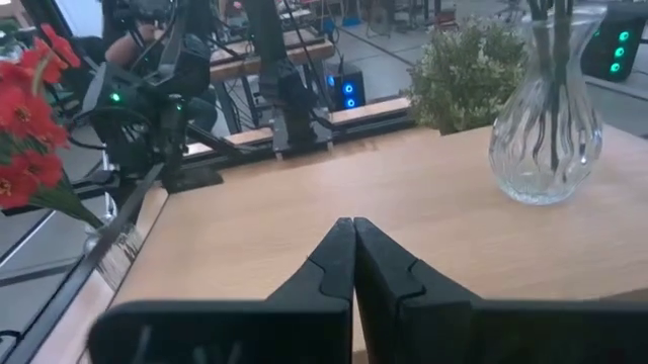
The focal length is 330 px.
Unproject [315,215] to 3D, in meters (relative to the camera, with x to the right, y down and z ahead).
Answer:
(-0.005, 0.026, 0.240)

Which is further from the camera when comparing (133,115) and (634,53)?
(634,53)

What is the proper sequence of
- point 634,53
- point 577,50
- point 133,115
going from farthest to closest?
point 634,53 > point 133,115 > point 577,50

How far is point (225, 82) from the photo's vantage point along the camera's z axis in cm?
185.5

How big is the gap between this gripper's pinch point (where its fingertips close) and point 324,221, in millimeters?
124

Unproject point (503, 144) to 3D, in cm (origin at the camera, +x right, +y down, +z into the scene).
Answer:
(11.4, -2.3, 20.4)

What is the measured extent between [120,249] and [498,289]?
23.6 cm

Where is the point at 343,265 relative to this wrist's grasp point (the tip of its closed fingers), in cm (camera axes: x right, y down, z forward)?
(-0.6, 0.0, -3.8)

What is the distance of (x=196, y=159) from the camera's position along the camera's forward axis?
69.2 centimetres

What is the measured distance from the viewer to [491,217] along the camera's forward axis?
0.671ft

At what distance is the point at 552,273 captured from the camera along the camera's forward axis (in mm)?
163

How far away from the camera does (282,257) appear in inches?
8.20

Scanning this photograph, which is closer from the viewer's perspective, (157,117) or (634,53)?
(157,117)

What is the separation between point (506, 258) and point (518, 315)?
16.5 cm

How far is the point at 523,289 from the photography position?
0.522 ft

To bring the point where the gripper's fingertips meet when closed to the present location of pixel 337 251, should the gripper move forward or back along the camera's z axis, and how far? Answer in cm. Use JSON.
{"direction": "back", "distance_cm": 3.1}

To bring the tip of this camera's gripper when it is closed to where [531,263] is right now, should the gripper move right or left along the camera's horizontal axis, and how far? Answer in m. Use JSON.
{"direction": "right", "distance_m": 0.099}

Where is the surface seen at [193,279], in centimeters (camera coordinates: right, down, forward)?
(-8.1, 6.2, 20.5)

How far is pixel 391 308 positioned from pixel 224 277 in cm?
15.9

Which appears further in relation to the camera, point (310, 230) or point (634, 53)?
point (634, 53)

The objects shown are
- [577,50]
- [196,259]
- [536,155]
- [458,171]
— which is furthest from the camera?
[458,171]

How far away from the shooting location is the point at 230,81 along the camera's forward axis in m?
1.857

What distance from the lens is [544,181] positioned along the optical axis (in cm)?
19.8

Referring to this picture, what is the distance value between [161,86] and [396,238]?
0.431 meters

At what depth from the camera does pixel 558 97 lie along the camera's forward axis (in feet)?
0.584

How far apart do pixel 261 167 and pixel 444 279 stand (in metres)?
0.614

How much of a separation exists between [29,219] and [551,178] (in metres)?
3.496
